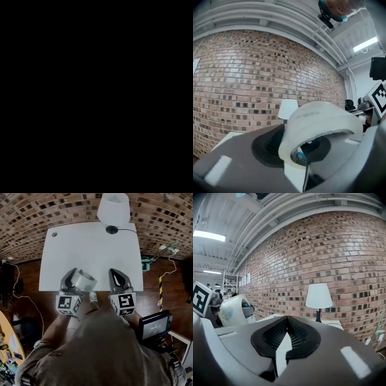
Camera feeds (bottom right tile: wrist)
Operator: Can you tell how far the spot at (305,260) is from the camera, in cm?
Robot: 59.4 cm.
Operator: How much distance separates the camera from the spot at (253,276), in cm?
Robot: 115.1 cm.
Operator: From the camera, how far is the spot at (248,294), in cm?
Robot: 128.5 cm.
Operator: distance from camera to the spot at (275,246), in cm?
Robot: 84.6 cm.
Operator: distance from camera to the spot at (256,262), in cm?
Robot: 112.2 cm.
